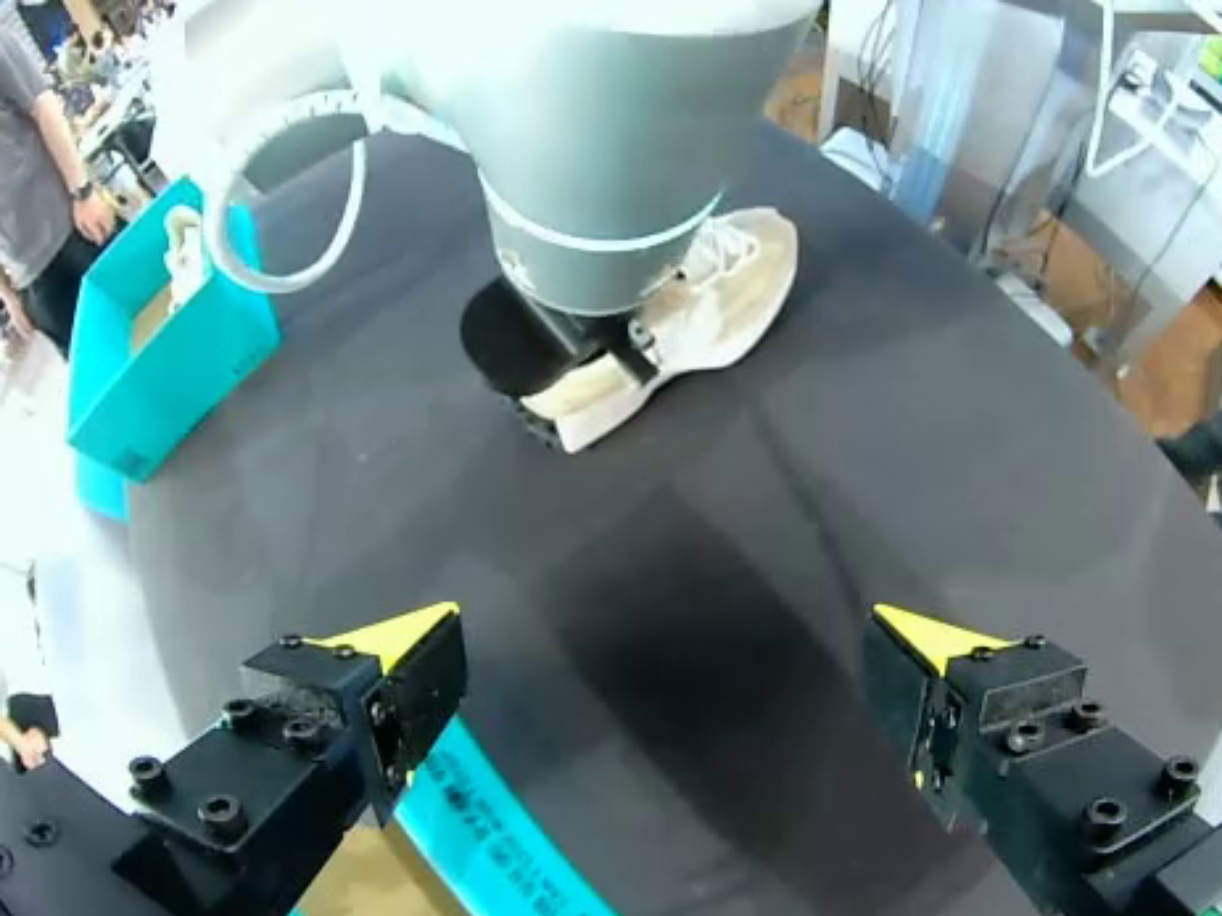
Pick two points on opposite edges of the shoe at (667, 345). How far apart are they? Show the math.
Real span ≈ 27.7 cm
Opposite edges: (563, 447), (792, 224)
Span in pixels = √((792 − 563)² + (447 − 224)²) = 320 px
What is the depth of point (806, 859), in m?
0.299
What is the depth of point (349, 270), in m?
0.584
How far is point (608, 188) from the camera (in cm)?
15.4
